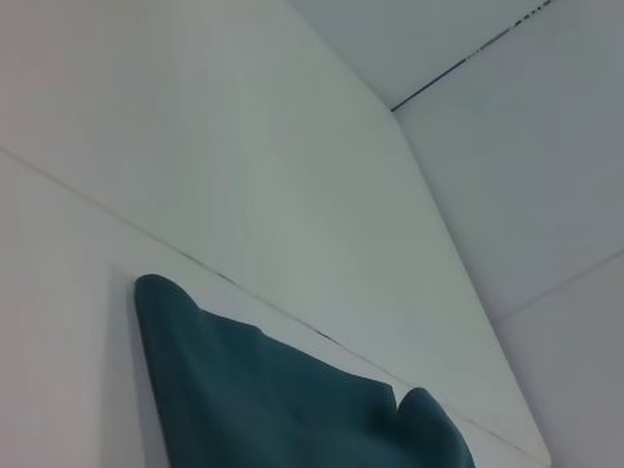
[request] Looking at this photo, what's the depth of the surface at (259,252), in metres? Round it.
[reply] 0.55 m
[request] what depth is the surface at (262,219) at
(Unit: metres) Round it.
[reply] 0.58 m
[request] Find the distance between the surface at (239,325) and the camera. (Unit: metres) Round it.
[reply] 0.46 m
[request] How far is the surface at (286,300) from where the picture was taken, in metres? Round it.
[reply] 0.54 m
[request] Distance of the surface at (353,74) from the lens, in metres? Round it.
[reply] 1.13 m
